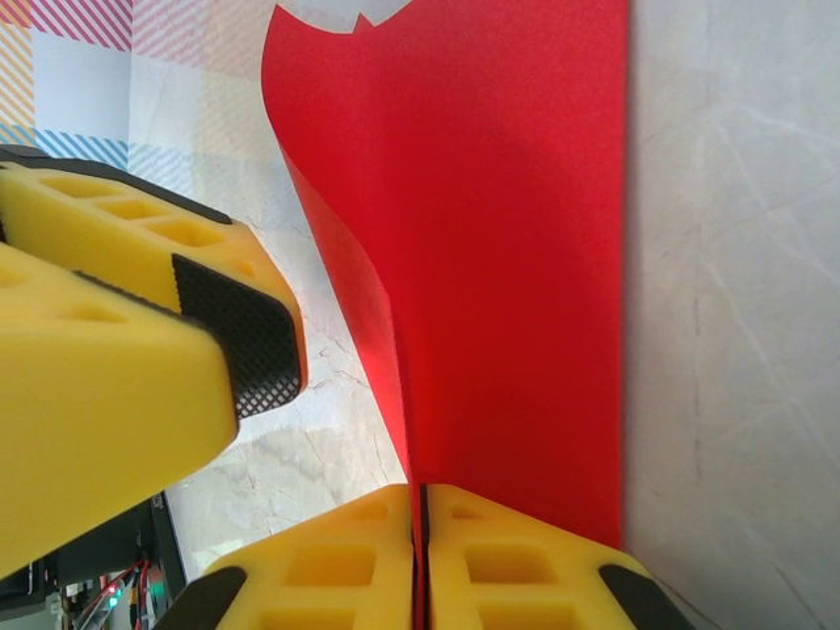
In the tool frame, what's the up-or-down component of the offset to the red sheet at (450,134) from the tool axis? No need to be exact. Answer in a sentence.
It's 6 cm up.
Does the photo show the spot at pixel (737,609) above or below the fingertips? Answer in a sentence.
In the photo, the spot at pixel (737,609) is below the fingertips.
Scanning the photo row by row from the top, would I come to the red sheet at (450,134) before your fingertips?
Yes.
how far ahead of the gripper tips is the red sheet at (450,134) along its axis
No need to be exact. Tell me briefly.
The red sheet at (450,134): 3 cm.
